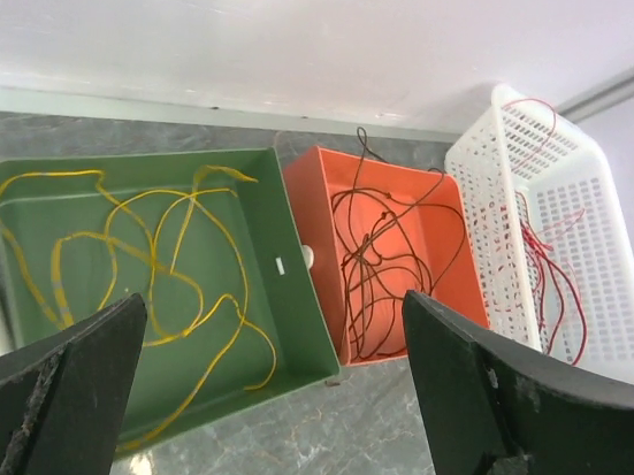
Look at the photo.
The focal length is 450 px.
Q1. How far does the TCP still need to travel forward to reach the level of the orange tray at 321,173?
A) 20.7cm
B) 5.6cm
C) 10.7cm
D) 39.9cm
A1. A

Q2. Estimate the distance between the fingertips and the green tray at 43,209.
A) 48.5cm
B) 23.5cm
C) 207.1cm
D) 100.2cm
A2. B

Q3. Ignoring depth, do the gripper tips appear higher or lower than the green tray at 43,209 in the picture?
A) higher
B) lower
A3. B

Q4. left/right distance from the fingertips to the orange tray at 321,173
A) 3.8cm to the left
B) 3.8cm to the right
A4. B

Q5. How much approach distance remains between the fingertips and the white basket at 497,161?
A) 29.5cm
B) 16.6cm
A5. A

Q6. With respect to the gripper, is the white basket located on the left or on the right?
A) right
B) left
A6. A

